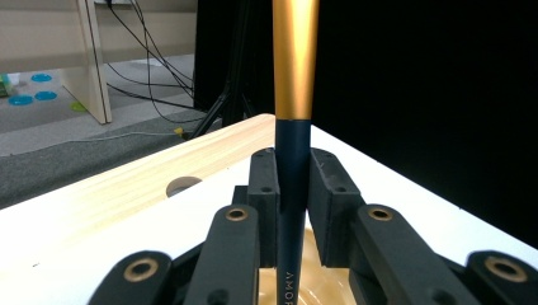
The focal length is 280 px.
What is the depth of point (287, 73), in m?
0.083
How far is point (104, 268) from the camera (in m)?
0.222
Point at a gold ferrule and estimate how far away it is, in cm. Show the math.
Position in the image: (297, 74)
Edge pixels: (274, 59), (315, 59)
Span in the image = 315 - 274 = 41 px
Real span ≈ 1.2 cm
Depth = focal length × real span / span in the image = 280 × 1.2 / 41 = 8.2 cm
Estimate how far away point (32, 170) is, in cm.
115.7
